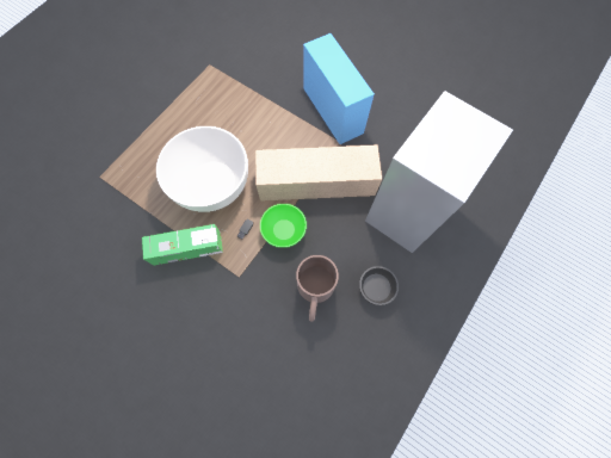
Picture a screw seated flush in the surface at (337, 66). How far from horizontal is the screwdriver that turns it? 90°
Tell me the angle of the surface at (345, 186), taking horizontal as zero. 89°
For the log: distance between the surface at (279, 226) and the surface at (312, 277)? 116 mm
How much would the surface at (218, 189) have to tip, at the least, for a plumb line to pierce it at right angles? 0°
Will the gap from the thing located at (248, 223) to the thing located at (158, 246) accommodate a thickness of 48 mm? no
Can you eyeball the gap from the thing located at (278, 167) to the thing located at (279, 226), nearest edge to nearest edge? 21 mm
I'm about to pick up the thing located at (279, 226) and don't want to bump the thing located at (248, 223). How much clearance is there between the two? 26 mm
